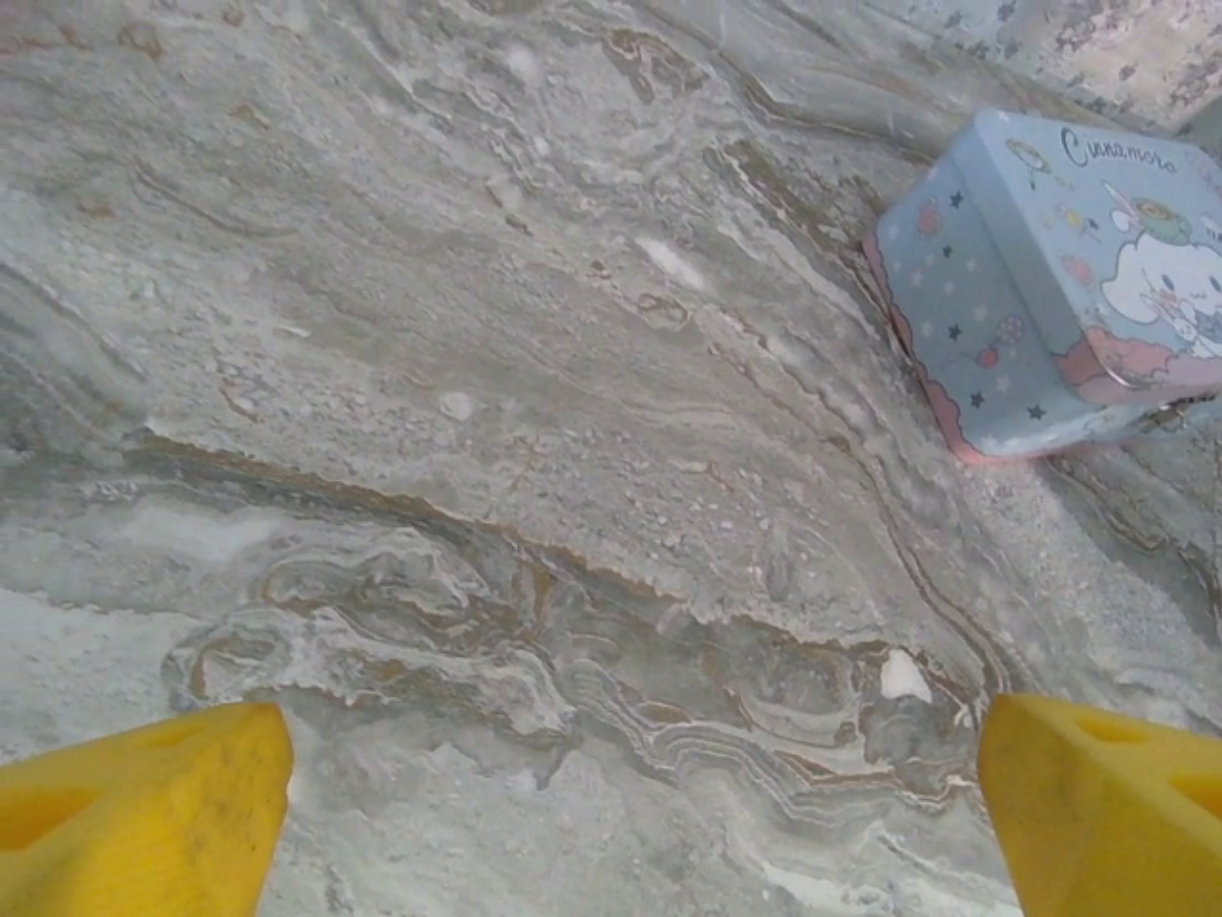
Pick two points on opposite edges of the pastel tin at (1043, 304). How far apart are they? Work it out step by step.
Physical span: about 14.0 cm
Opposite edges: (1043, 119), (1043, 453)
Span in the image = 453 - 119 = 334 px
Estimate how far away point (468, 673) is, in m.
0.21
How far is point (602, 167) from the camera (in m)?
0.31
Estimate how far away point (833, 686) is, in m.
0.25
